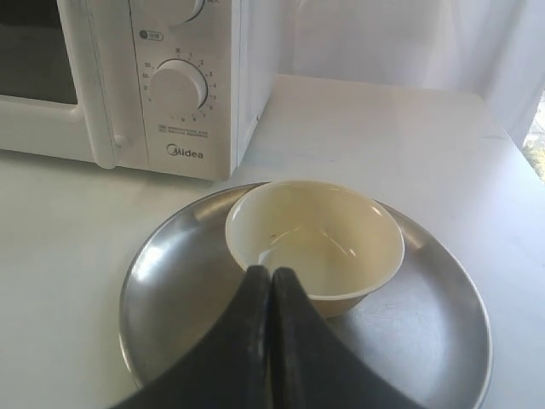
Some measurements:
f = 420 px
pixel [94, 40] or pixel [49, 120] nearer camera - pixel [94, 40]
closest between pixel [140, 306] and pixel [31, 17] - pixel [140, 306]
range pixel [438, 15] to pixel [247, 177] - 50 centimeters
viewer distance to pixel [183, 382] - 6 centimeters
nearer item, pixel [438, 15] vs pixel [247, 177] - pixel [247, 177]
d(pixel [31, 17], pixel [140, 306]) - 27 centimeters
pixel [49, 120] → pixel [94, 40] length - 12 centimeters
